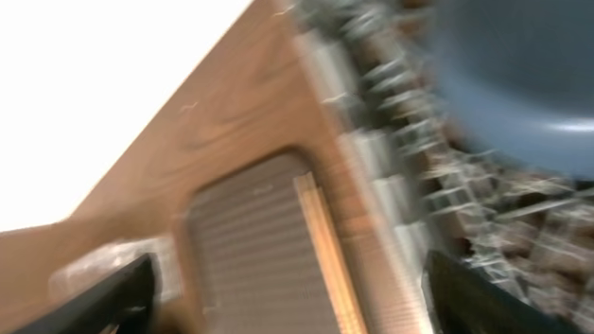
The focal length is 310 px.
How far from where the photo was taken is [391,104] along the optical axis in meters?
0.304

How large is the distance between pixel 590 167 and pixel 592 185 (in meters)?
0.078

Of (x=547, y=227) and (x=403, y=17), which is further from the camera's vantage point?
(x=403, y=17)

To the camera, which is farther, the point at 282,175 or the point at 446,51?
the point at 282,175

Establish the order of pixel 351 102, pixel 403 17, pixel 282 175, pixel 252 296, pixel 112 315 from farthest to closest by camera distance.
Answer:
pixel 252 296
pixel 282 175
pixel 403 17
pixel 351 102
pixel 112 315

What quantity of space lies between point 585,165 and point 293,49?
0.307 meters

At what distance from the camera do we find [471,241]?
0.270m

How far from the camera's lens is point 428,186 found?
0.291 metres

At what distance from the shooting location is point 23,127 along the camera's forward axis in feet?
1.580

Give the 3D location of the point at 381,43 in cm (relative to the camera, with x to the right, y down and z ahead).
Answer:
(8.5, -12.3, 30.7)

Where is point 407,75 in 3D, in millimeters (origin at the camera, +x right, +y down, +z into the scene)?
(105, -88, 292)

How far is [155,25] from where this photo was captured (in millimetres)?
399

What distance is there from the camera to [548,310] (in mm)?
242

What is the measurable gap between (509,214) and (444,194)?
51mm

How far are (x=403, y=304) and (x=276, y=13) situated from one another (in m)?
0.376

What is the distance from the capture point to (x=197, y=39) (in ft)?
1.471

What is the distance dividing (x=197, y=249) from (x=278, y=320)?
0.618 feet

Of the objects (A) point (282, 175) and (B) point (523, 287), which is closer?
(B) point (523, 287)

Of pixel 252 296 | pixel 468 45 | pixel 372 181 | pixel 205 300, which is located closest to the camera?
pixel 468 45

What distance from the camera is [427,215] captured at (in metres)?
0.278

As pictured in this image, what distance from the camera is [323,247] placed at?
37.2 centimetres

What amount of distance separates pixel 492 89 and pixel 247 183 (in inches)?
12.91

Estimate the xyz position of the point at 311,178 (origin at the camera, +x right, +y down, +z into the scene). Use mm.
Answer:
(18, 14, 374)
